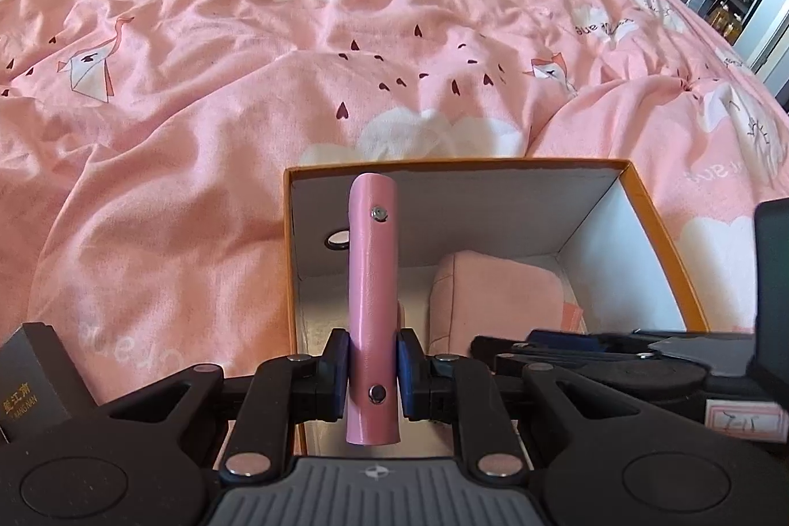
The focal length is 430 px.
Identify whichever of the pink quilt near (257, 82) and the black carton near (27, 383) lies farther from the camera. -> The pink quilt.
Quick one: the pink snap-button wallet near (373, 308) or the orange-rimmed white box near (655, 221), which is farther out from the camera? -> The orange-rimmed white box.
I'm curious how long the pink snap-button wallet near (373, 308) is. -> Approx. 92 millimetres.
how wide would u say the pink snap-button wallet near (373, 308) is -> Approx. 16 millimetres.
